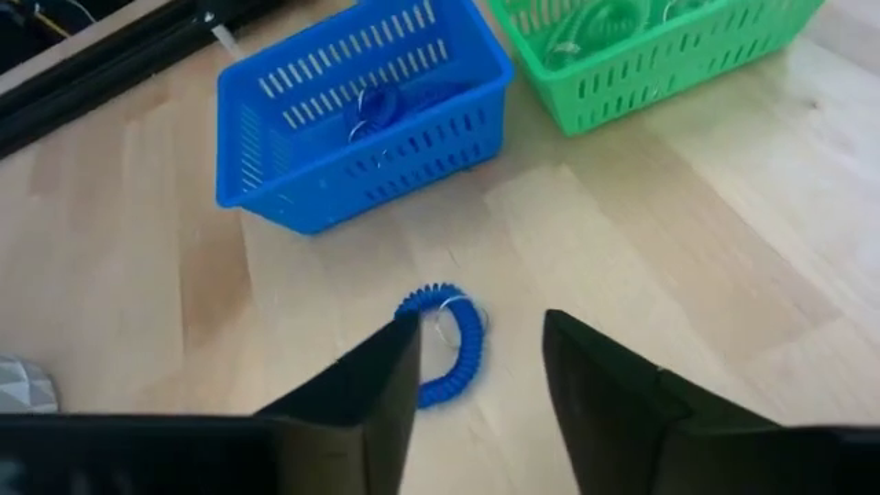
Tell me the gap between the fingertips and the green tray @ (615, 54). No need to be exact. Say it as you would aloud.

fourteen centimetres

